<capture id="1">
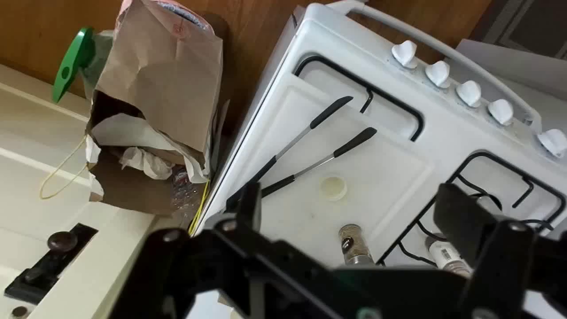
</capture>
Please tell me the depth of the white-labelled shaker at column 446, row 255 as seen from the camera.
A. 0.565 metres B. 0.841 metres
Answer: A.
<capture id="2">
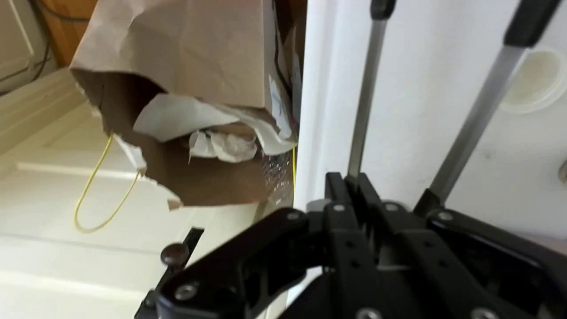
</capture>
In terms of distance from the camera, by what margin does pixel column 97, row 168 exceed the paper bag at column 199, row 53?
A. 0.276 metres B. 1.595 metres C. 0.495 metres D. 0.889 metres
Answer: C.
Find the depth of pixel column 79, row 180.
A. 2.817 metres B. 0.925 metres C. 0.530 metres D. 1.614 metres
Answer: B.
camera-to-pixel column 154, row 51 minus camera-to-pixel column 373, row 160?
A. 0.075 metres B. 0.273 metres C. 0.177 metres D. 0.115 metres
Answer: A.
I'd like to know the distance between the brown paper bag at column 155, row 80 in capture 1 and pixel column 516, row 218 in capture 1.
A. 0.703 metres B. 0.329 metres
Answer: A.
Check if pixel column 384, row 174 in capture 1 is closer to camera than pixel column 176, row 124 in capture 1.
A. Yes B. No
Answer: A.
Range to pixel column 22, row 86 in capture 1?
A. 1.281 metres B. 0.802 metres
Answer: A.
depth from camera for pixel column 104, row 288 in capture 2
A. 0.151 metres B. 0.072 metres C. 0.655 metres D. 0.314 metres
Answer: C.
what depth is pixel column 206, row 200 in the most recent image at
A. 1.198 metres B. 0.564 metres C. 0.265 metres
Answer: B.
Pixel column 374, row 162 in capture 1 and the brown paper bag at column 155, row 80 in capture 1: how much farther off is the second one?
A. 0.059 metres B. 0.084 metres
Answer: B.
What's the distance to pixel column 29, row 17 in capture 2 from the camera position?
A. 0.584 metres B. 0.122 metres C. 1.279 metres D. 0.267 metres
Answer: C.
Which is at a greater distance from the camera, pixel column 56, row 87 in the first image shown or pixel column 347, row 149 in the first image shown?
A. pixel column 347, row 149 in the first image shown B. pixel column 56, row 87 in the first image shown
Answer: B.
